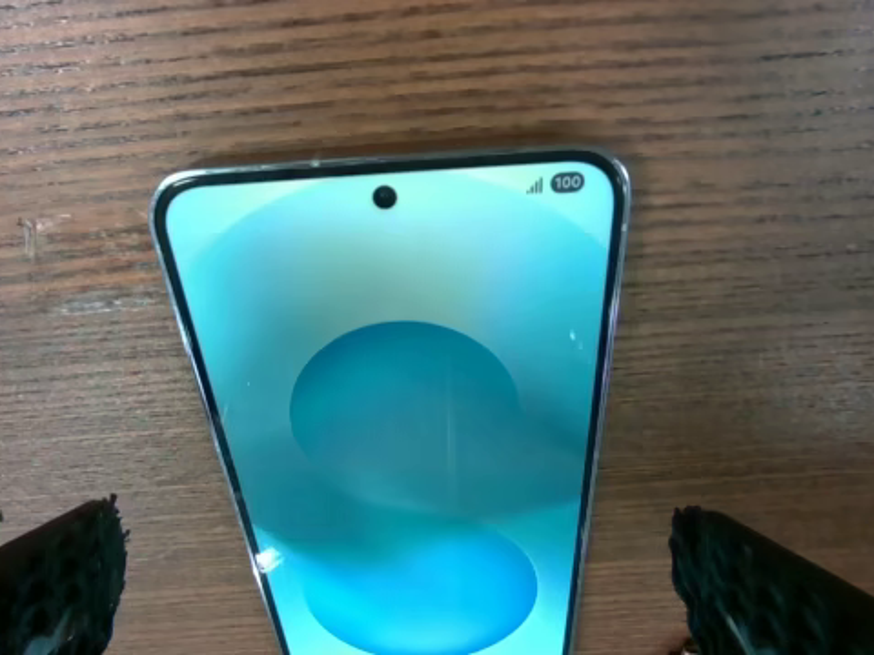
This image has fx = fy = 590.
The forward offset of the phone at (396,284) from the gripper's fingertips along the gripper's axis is 0.015 m.
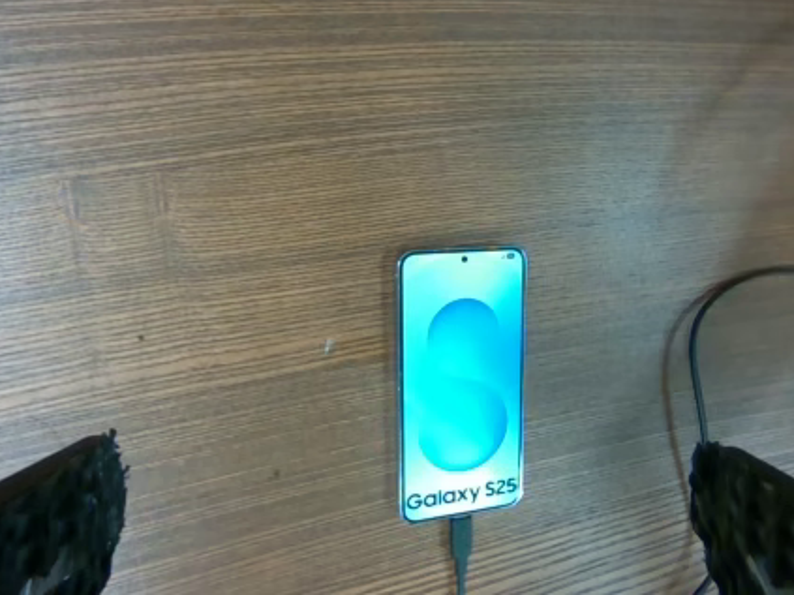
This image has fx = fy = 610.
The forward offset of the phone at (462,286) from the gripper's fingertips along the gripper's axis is 0.204 m.
